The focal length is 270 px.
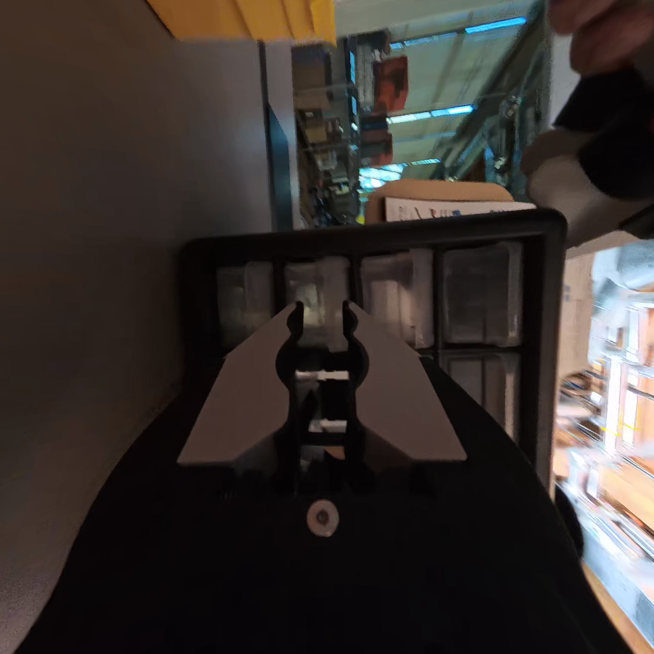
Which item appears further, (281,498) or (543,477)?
(543,477)

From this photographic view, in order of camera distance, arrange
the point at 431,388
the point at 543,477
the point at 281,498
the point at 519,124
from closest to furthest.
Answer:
the point at 281,498 < the point at 431,388 < the point at 543,477 < the point at 519,124

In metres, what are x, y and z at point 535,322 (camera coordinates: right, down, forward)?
(0.107, -0.003, 0.141)

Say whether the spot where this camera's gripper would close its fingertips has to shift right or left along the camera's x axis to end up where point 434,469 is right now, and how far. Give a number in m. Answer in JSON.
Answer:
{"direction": "right", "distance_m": 0.026}

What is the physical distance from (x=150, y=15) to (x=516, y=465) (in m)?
0.27

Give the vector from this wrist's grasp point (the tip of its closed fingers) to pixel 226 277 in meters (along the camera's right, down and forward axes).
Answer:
(-0.060, -0.017, 0.016)

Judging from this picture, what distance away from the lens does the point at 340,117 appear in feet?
12.20

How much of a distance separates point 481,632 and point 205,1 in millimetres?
266

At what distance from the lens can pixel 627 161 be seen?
10.6 cm

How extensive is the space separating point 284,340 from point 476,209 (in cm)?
39.3

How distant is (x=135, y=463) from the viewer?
6.3 cm

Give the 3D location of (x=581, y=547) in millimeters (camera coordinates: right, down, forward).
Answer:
(1232, 1066, 1326)

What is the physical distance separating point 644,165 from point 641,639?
3192mm

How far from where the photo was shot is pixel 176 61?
0.577ft

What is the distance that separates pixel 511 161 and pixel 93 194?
456.3 cm

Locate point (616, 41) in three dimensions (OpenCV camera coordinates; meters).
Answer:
(0.101, -0.099, 0.096)

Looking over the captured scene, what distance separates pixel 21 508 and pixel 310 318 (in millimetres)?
135

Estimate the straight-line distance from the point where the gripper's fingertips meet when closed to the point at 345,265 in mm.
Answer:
25

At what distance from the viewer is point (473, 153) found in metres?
4.52

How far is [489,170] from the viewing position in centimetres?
385.2

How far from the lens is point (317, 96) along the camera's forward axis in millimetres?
3008

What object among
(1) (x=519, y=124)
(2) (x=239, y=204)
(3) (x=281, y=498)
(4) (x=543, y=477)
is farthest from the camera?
(1) (x=519, y=124)

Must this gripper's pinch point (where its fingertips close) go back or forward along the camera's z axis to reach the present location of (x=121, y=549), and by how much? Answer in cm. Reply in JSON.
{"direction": "back", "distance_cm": 10.4}

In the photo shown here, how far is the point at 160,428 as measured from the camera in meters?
0.07

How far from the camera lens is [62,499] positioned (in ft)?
0.33

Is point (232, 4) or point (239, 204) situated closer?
point (232, 4)

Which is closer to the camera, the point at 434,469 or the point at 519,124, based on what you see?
the point at 434,469
